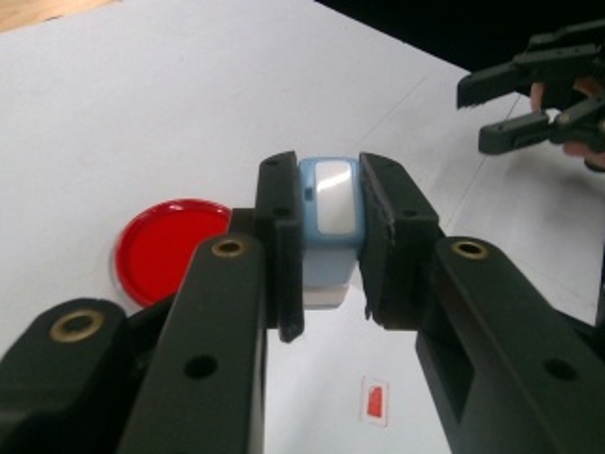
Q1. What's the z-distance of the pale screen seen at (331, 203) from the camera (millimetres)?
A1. 103

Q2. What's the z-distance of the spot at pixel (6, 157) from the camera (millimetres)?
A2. 252

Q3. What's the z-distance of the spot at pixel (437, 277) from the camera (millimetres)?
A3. 77

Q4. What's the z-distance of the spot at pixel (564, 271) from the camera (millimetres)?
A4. 285

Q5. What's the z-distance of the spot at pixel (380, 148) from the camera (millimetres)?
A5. 335

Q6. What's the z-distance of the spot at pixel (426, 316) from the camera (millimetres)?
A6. 85

